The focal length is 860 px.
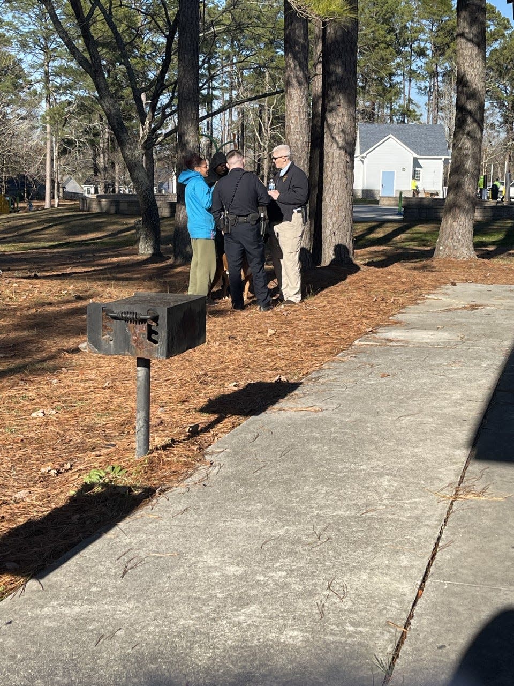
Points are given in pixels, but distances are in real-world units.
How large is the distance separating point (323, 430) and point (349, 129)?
958 cm

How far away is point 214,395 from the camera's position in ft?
20.8

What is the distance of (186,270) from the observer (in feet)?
50.8

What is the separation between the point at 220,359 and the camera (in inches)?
298

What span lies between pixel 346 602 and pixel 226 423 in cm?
261

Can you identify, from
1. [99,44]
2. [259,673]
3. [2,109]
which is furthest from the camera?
[2,109]

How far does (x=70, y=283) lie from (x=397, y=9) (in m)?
70.7

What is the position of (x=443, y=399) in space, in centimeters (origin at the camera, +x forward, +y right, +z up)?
(590, 128, -38)

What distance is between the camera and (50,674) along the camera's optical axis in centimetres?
263

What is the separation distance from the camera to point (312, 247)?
14.8 m

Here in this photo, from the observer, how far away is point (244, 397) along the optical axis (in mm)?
6168

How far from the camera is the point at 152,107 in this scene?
19.5 meters

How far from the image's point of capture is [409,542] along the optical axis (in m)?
3.57

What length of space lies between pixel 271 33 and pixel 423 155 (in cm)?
4492

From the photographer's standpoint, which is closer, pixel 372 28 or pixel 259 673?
pixel 259 673

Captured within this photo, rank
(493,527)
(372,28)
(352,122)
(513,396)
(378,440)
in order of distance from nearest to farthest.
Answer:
1. (493,527)
2. (378,440)
3. (513,396)
4. (352,122)
5. (372,28)

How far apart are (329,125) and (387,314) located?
200 inches

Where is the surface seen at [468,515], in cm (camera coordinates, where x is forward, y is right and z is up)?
(385, 95, -77)

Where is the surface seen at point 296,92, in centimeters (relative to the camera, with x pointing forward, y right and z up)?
(1370, 64, 399)

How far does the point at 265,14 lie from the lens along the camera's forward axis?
2359 centimetres

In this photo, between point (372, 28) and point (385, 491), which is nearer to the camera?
point (385, 491)

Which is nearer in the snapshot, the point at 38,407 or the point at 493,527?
the point at 493,527

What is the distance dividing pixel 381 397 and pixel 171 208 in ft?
86.0
